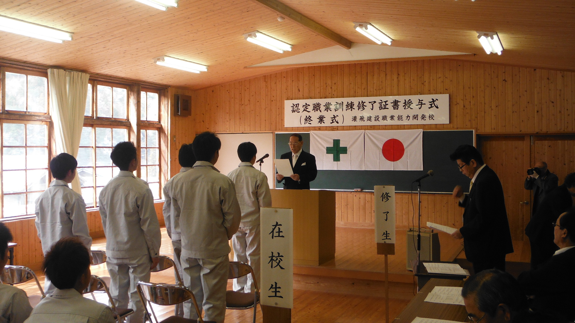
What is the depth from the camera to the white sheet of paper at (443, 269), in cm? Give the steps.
Edges: (425, 267), (467, 270)
Real span across the view ≈ 26.4 cm
Apparent span = sqrt((467 - 425)^2 + (270 - 267)^2) = 42 px
Focal length ≈ 420 px
Distance from the camera = focal length * real span / apparent span = 420 * 26.4 / 42 = 264.0 cm
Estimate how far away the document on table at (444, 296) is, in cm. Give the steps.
Edges: (424, 299), (464, 303)
Real span across the view ≈ 20.3 cm
Apparent span = sqrt((464 - 424)^2 + (303 - 299)^2) = 40 px
Distance from the camera = focal length * real span / apparent span = 420 * 20.3 / 40 = 213.2 cm
